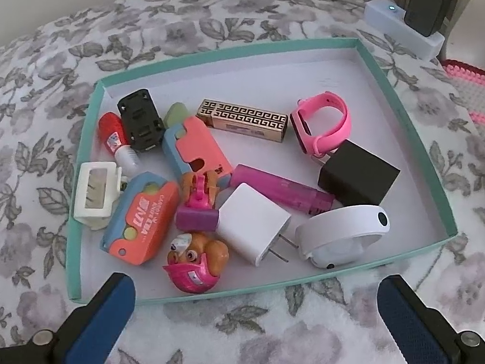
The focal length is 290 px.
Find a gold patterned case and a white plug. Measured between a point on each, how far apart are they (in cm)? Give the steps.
Gold patterned case: pixel (243, 120), depth ≈ 24.8 cm
White plug: pixel (253, 223), depth ≈ 19.4 cm
Difference across the image ≈ 8.2 cm
Depth difference = 24.8 - 19.4 = 5.4 cm
Straight-line distance = sqrt(difference across the image^2 + depth difference^2) = sqrt(8.2^2 + 5.4^2) = 9.8 cm
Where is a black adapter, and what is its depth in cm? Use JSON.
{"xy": [425, 8], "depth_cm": 26.2}
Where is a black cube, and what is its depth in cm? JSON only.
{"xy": [358, 180], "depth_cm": 20.3}
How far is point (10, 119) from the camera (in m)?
0.31
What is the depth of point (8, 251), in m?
0.22
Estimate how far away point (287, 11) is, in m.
0.36
